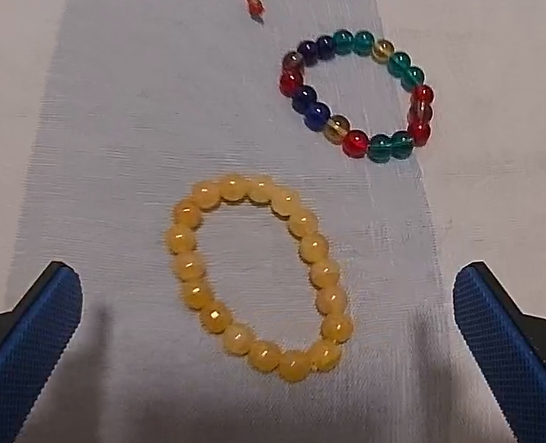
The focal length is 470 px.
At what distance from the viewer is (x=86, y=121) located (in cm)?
16.9

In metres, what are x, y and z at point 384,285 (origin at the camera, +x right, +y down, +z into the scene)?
(0.038, 0.023, 0.159)

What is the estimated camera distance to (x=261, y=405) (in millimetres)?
140

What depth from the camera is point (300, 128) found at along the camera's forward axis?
0.180m

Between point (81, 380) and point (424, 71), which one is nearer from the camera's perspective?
point (81, 380)

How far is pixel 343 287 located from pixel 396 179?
4.8cm

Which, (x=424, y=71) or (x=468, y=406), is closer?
(x=468, y=406)

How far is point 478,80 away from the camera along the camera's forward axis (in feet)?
0.654

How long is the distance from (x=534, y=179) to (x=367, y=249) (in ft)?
0.279

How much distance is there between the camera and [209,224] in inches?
6.35

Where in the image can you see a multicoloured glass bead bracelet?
[358, 95]

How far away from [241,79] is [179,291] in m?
0.090

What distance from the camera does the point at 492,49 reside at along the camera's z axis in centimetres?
20.9

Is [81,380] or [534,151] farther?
[534,151]

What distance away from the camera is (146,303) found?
14.8 cm

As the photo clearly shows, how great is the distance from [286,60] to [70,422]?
16.0cm

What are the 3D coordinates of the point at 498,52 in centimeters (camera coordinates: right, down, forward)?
(11.6, -8.2, 20.9)

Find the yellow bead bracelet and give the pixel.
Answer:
(258, 277)

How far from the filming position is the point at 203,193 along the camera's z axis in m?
0.163
